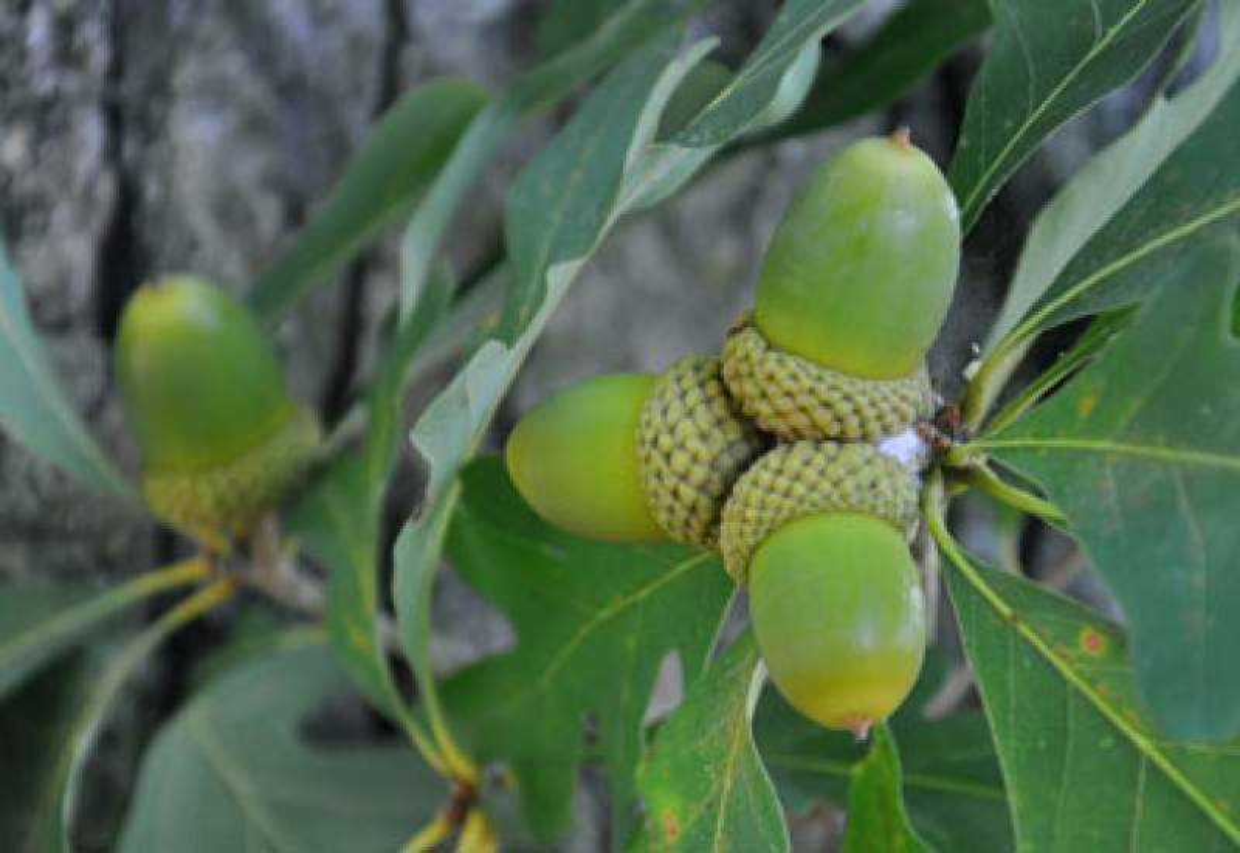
Q: Could you tell me how far apart the acorn at 851,298 and the cluster of acorn at 789,435 really are?
A: 0.013 metres.
Q: Could you tell me how far apart the leaf stem at 120,678 and the green oak leaf at 571,641 really are?
A: 0.063 metres.
Q: Could you tell me how far apart the spot at 1226,611 and the spot at 592,189 really are?
A: 0.067 metres.
